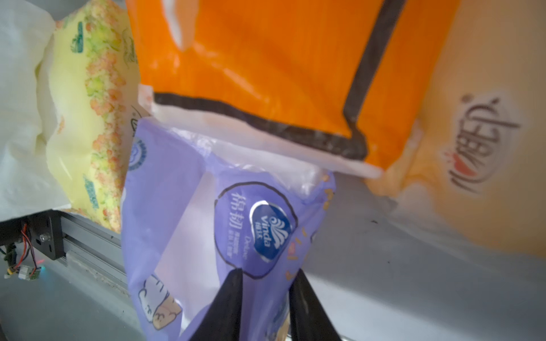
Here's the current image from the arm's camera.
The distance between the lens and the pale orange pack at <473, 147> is 5.3 cm.
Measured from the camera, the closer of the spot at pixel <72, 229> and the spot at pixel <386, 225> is the spot at pixel <386, 225>.
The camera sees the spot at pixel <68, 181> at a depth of 11.6 cm.
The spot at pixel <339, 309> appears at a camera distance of 11.9 cm.
